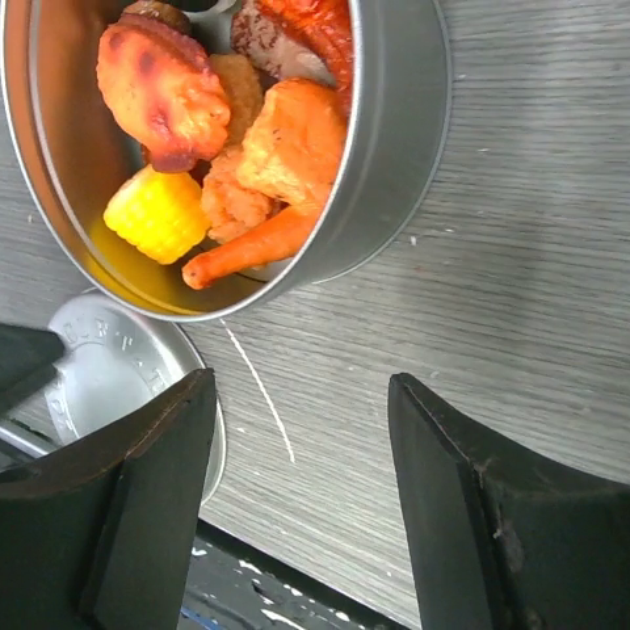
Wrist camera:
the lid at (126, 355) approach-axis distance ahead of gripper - 7.0 cm.
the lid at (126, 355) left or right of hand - Left.
